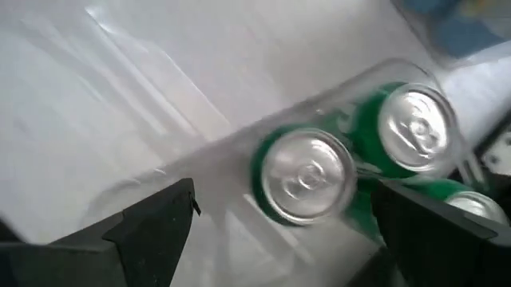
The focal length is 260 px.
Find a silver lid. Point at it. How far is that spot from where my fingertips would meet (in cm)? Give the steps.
Where the fingertips would meet: at (285, 188), depth: about 10.9 cm
Silver lid: at (307, 172), depth: about 15.1 cm
Forward = object depth - fingertip depth = 15.1 - 10.9 = 4.2 cm
Right of the fingertips: about 1.7 cm
Down from the fingertips: about -0.2 cm
Straight-line distance = sqrt(forward^2 + right^2 + down^2) = sqrt(4.2^2 + 1.7^2 + (-0.2)^2) = 4.5 cm
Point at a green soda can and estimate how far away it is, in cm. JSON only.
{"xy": [400, 135], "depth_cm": 16.0}
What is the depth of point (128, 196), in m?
0.255
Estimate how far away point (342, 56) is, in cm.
29.4
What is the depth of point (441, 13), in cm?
27.4
